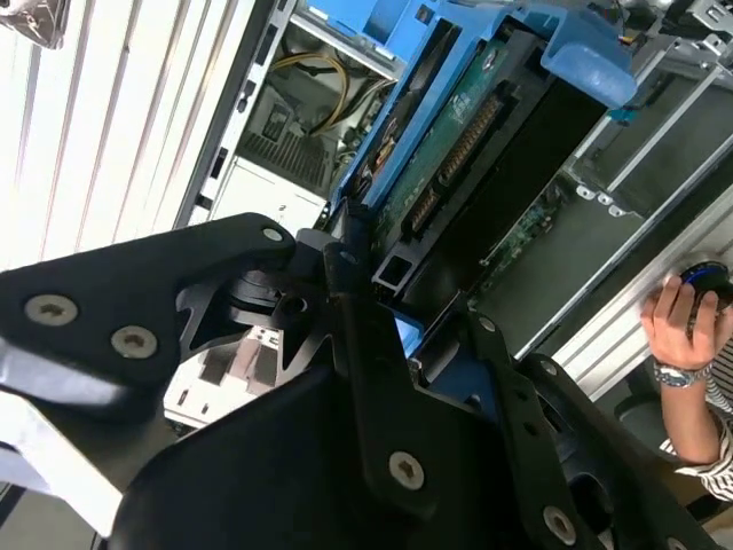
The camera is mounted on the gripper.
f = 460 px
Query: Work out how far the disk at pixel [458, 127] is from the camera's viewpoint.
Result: 0.12 m
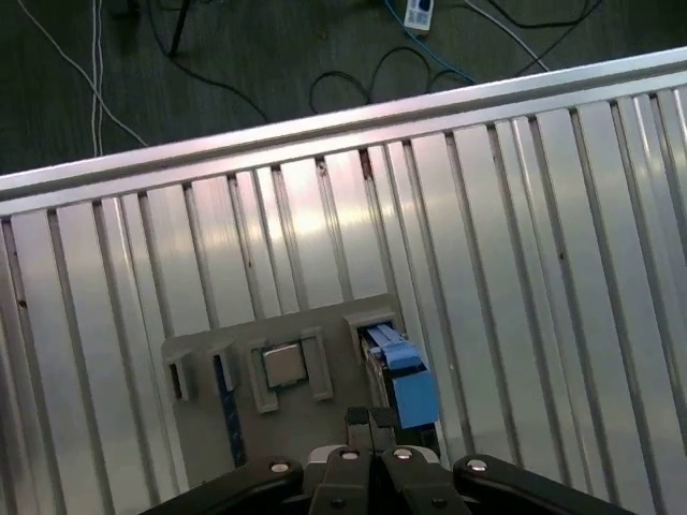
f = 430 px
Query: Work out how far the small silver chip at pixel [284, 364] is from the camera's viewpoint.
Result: 0.36 m
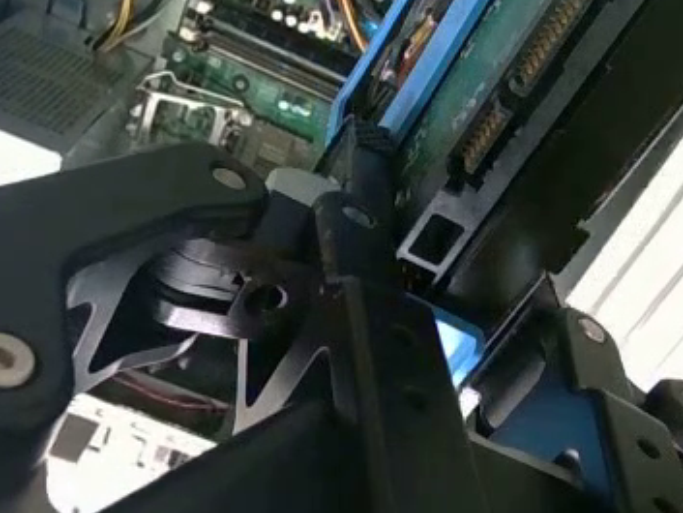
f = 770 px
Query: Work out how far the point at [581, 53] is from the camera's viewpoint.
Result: 0.11 m
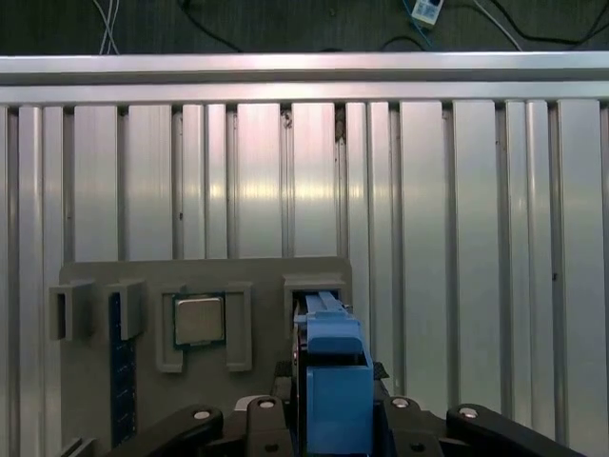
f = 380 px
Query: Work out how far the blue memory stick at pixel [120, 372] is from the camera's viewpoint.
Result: 0.25 m
